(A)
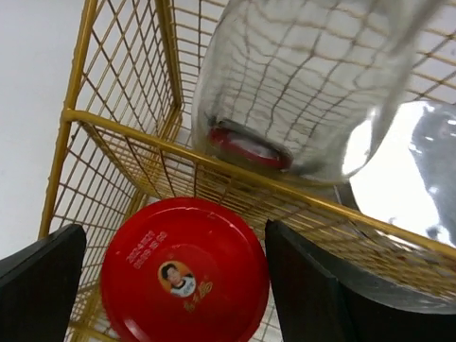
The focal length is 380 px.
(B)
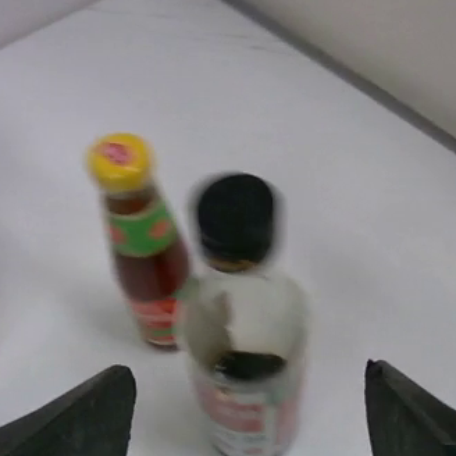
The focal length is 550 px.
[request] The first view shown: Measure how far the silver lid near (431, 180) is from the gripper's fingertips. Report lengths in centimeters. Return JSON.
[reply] {"answer_cm": 9.6}
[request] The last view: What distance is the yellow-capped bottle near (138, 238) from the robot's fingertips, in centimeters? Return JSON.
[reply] {"answer_cm": 18.8}
